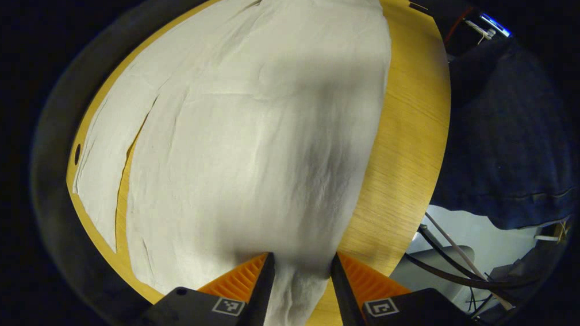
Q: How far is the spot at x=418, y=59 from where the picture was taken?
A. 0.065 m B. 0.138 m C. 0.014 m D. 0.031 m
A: B
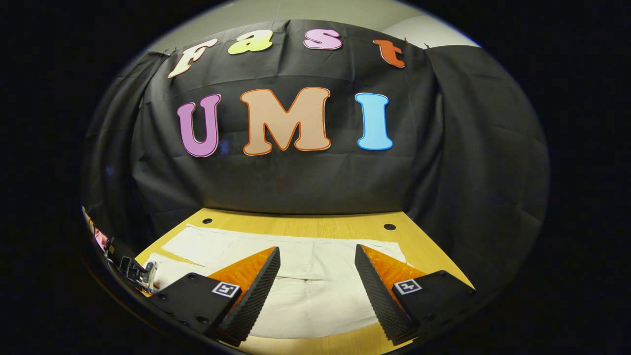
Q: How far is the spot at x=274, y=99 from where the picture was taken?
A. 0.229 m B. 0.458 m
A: B
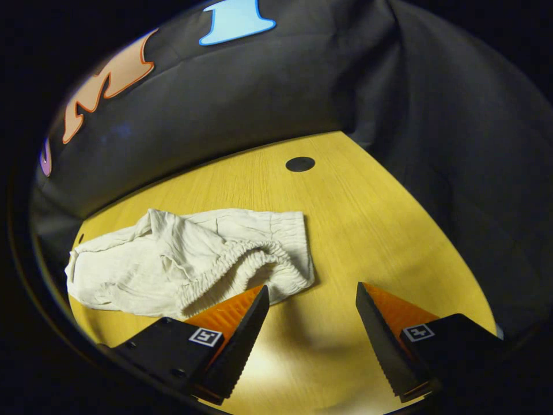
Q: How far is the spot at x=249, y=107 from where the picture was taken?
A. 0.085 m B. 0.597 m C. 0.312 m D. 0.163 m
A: C
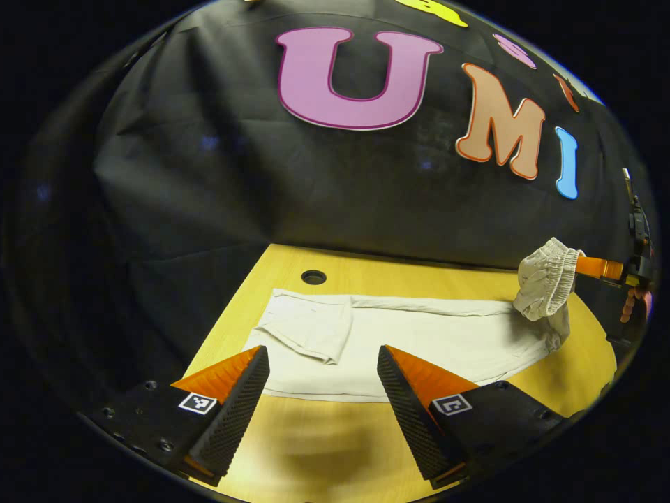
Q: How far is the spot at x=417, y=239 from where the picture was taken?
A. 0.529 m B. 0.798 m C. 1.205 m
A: A
